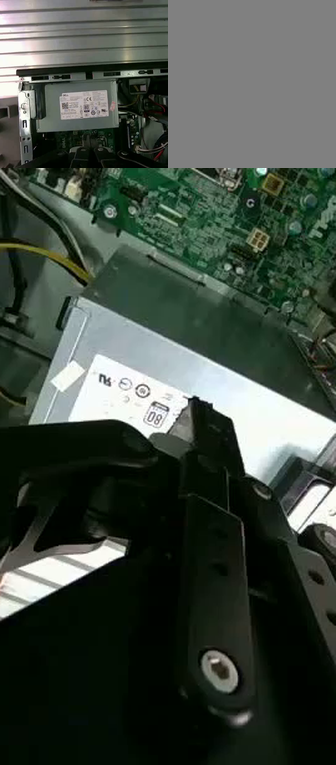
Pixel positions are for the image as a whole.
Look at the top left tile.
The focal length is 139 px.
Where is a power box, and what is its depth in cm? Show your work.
Location: (79, 104)
Endpoints: (46, 107), (116, 103)
Span in pixels = √((116 − 46)² + (107 − 103)²) = 70 px
Real span ≈ 11.4 cm
Distance from the camera = focal length × real span / span in pixels = 139 × 11.4 / 70 = 22.6 cm
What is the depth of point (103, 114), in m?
0.225
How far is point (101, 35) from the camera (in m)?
0.387
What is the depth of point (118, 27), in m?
0.388
